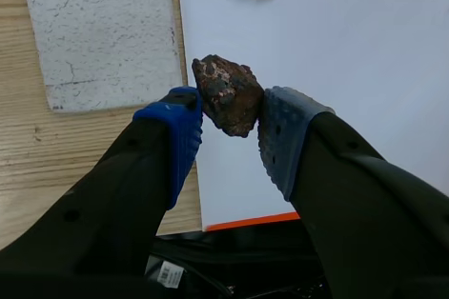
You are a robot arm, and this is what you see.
To pick up the reddish-brown mineral at [230, 89], how wide is it across in millimetres? Number only.
21
Can you tell how far the white paper sheet at [382, 30] is from the camera in millimetres? Number only.
181
